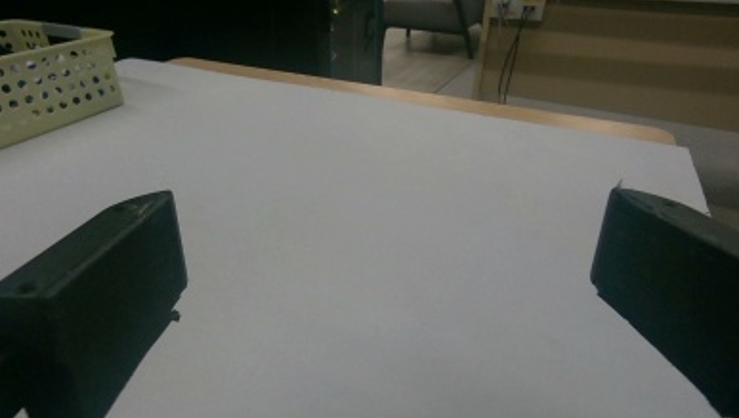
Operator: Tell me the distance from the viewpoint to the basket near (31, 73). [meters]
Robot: About 0.408 meters
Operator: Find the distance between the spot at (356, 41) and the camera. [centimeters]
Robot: About 193.0 centimeters
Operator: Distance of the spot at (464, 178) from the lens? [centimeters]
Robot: About 36.0 centimeters
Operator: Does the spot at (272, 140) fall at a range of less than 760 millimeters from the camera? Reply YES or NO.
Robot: YES
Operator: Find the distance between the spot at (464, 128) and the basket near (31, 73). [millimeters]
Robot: About 450 millimeters
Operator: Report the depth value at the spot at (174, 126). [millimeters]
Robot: About 452 millimeters
